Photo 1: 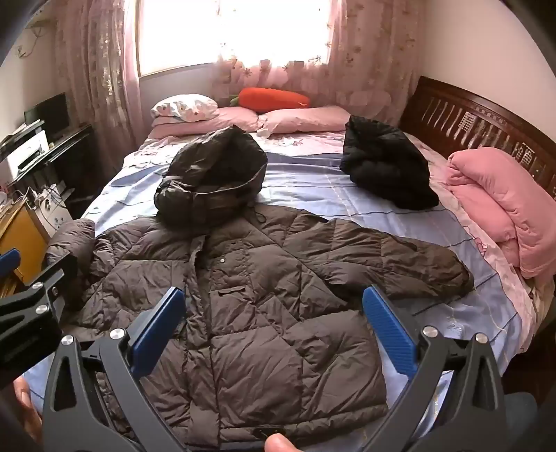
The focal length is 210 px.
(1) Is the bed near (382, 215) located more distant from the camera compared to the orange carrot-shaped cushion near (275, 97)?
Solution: No.
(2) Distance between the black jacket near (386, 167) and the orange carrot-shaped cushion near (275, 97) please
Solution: ~40.7 inches.
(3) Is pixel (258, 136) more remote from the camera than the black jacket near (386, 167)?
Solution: Yes.
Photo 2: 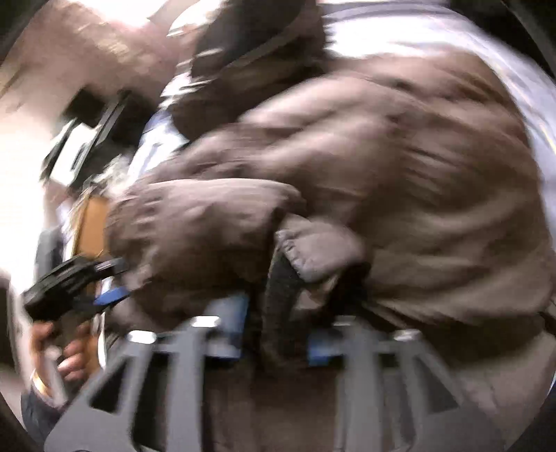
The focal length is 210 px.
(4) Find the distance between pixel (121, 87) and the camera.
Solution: ~44.4 inches.
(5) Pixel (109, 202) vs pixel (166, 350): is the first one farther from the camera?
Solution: Yes.
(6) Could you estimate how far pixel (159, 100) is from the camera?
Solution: ~51.6 inches.
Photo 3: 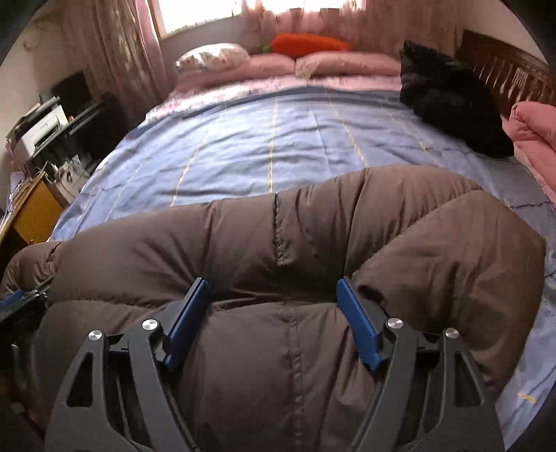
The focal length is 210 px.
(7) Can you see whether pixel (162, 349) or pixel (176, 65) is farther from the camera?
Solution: Pixel (176, 65).
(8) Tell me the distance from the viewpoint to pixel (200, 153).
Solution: ~17.5 inches.
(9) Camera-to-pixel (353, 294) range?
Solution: ~3.7 inches.
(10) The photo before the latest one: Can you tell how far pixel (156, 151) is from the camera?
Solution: ~18.6 inches.
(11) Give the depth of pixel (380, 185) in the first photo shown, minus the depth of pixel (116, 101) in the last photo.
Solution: -20.9 inches.
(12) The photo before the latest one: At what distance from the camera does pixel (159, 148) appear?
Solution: ~18.3 inches.
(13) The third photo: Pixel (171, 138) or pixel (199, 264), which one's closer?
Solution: Pixel (199, 264).
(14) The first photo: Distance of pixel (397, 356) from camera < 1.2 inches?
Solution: No.
